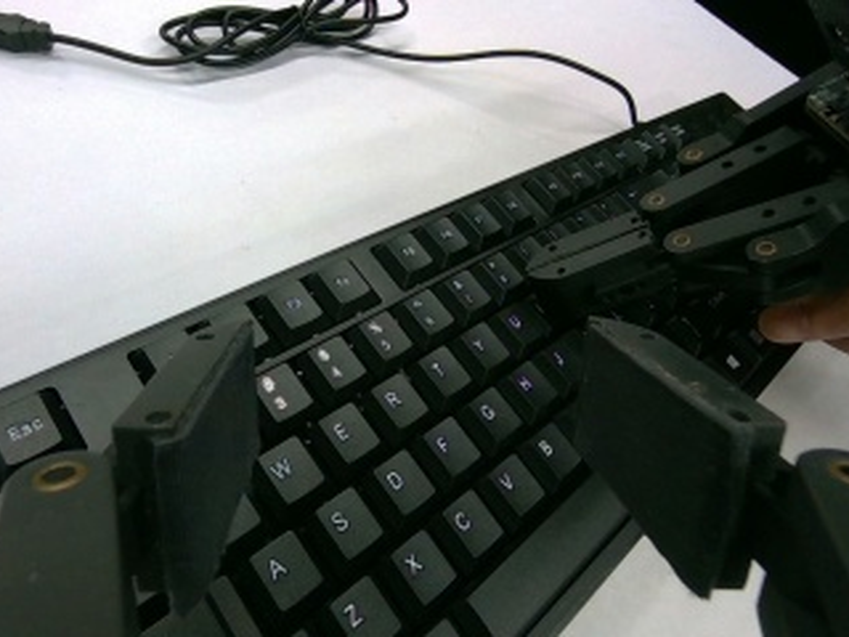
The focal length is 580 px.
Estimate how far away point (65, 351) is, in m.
0.166
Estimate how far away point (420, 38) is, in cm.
32.4
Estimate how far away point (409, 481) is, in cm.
15.3
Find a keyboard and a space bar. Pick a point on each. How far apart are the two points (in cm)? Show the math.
Keyboard: pixel (431, 524), depth ≈ 15.2 cm
Space bar: pixel (521, 590), depth ≈ 14.9 cm
Gap across the image ≈ 2.8 cm
Depth gap = 15.2 - 14.9 = 0.3 cm
Total distance = √(gap across the image² + depth gap²) = √(2.8² + 0.3²) = 2.8 cm
